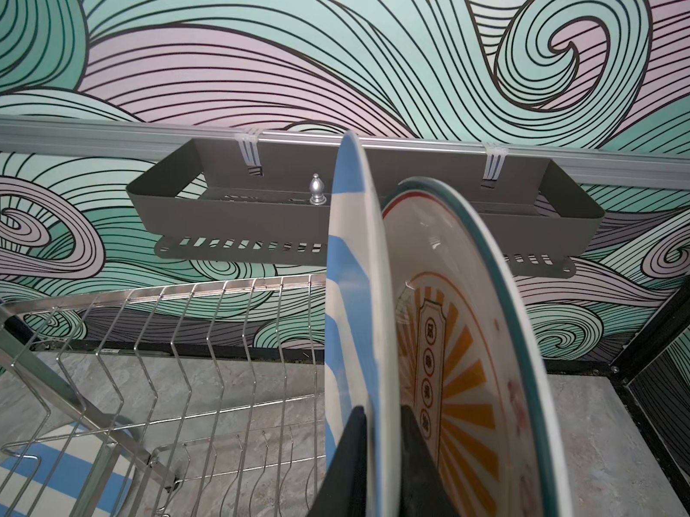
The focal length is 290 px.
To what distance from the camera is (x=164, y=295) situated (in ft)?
0.86

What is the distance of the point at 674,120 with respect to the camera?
0.28m

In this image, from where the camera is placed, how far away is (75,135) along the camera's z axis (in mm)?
385

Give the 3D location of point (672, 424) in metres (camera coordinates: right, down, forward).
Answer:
(0.567, 0.271, 0.439)

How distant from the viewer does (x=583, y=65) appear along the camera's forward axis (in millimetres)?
271

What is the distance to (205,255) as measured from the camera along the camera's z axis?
276mm

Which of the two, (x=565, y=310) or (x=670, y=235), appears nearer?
(x=670, y=235)

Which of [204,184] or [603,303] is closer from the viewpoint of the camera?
[204,184]

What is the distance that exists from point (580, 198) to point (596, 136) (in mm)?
128

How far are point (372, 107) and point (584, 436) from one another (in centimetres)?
57.4

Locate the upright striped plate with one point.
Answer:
(353, 313)

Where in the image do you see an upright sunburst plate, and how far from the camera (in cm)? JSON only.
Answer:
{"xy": [469, 358], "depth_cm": 10.9}

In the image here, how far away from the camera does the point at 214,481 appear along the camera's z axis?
0.44 meters

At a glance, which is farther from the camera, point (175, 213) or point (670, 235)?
point (670, 235)

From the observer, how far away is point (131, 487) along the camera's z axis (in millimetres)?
443

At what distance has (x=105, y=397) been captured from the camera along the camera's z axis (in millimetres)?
550

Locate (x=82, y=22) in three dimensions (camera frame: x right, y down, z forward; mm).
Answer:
(-258, -220, 323)

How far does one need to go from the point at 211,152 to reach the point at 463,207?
331 mm

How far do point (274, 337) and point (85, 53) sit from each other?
0.46 metres
